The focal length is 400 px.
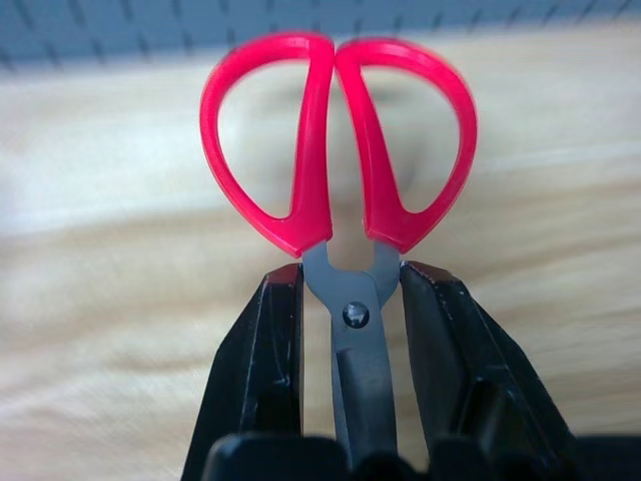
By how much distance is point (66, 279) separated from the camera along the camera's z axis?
17.3 centimetres

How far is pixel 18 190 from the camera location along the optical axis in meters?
0.192

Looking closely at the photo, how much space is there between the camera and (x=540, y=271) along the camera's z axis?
17.6 centimetres

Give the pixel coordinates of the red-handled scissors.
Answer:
[336,150]

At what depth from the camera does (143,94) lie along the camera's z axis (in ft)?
0.728

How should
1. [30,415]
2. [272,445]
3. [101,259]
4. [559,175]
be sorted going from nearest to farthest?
1. [272,445]
2. [30,415]
3. [101,259]
4. [559,175]

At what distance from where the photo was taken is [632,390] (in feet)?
0.506

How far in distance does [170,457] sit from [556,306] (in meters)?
0.168

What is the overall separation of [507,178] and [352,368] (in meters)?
0.151

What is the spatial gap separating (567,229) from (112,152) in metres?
0.230

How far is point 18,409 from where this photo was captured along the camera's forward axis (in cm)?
15.0

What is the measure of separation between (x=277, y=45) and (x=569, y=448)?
126 millimetres

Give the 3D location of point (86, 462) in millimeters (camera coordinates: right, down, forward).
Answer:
(-85, 80, 143)

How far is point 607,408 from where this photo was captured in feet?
0.497

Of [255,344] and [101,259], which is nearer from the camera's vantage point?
[255,344]

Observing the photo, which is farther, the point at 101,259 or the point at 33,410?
the point at 101,259

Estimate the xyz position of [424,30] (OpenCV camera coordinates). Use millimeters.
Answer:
(64, -129, 235)

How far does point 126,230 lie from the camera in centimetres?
18.3
